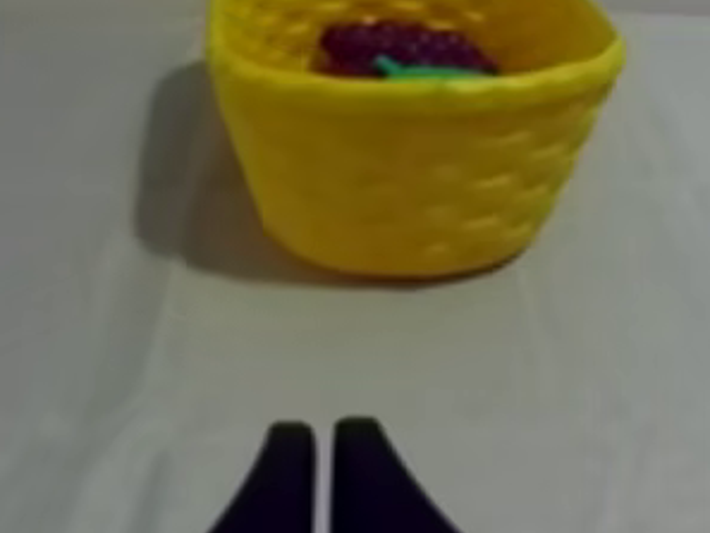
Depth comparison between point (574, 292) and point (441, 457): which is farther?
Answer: point (574, 292)
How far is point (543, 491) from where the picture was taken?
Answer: 33.3 cm
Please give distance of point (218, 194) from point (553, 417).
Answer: 21.9 cm
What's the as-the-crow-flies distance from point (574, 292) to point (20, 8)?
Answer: 49.6 cm
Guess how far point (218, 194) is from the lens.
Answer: 48.6 cm
